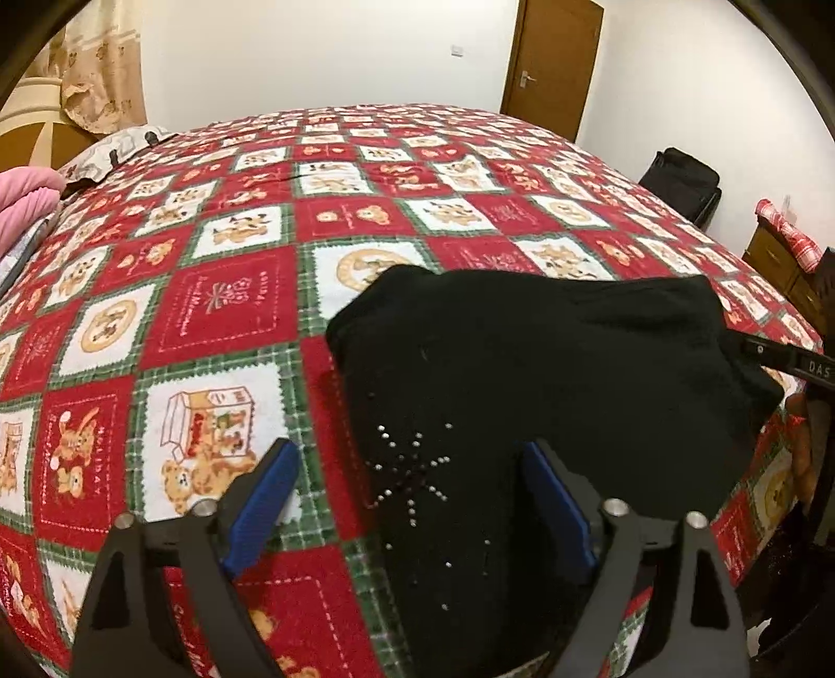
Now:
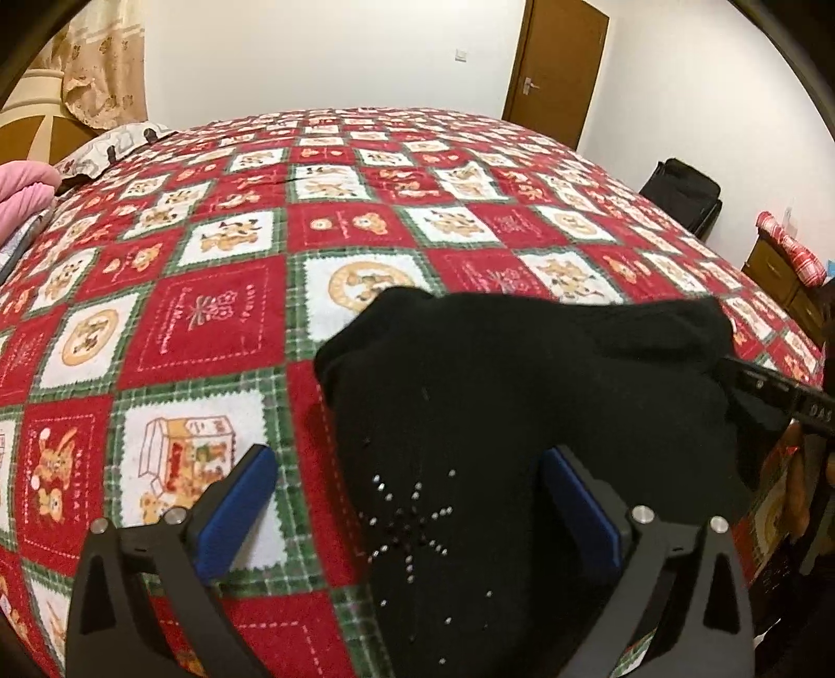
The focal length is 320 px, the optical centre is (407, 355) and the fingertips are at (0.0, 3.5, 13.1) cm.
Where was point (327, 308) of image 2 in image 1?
[336, 290]
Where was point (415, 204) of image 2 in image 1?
[414, 197]
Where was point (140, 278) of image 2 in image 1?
[155, 270]
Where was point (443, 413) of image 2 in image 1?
[444, 370]
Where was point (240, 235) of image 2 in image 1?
[250, 229]
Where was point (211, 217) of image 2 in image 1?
[220, 213]
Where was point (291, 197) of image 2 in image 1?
[297, 193]
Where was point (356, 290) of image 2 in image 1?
[362, 274]
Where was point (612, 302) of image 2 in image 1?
[603, 280]
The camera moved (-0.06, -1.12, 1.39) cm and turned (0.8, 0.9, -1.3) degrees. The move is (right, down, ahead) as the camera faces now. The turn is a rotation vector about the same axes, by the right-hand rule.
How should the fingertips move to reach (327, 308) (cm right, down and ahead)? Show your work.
In image 1: (336, 290)
Lens distortion: too large to triangulate
Depth ≈ 16.4 cm
Right of the camera = (x − centre x) × depth / focal length = (327 − 407) × 16.4 / 320 = -4.1 cm
Down from the camera = (y − centre y) × depth / focal length = (308 − 355) × 16.4 / 320 = -2.4 cm
Offset = (right, down, depth) − fingertips = (-4.1, -2.4, 16.4) − (0.0, 3.5, 13.1) = (-4.1, -5.9, 3.3) cm
Between the fingers? no
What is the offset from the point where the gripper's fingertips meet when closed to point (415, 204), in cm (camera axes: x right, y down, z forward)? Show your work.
In image 1: (414, 197)
Lens distortion: small
Corrected for the turn = (414, 197) rotated by (-0.8, -0.9, 1.3) degrees = (412, 203)
Parallax in x = 412 − 415 = -3 px, too small to triangulate
Depth ≈ 29.5 cm
Right of the camera ≈ 0.7 cm
Down from the camera ≈ -15.1 cm
Offset = (right, down, depth) − fingertips = (0.7, -15.1, 29.5) − (0.0, 3.5, 13.1) = (0.7, -18.6, 16.4) cm
Between the fingers? no
